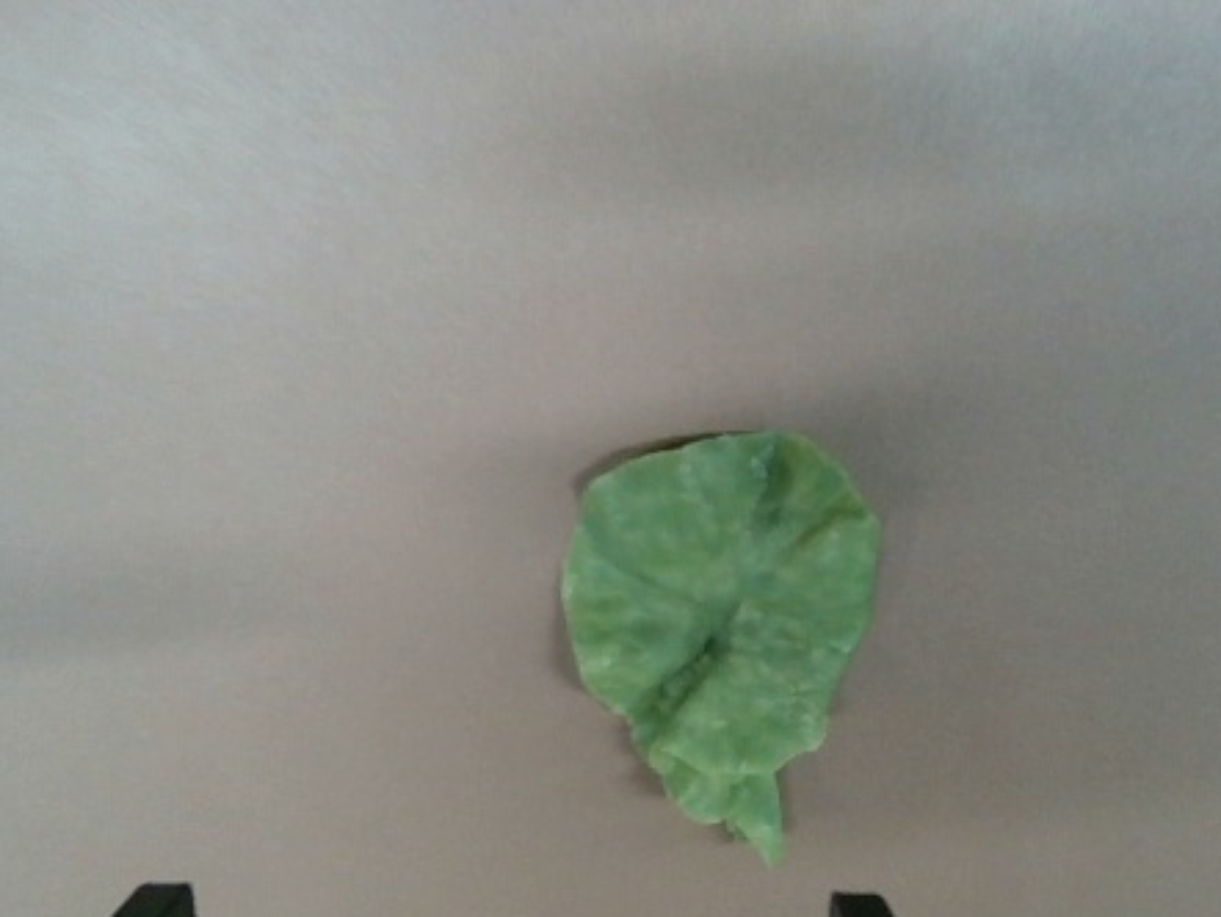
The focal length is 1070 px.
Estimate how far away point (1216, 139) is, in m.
0.309
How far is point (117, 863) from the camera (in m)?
0.378
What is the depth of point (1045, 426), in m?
0.337
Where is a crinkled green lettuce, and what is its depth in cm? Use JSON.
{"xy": [719, 573], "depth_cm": 34.1}
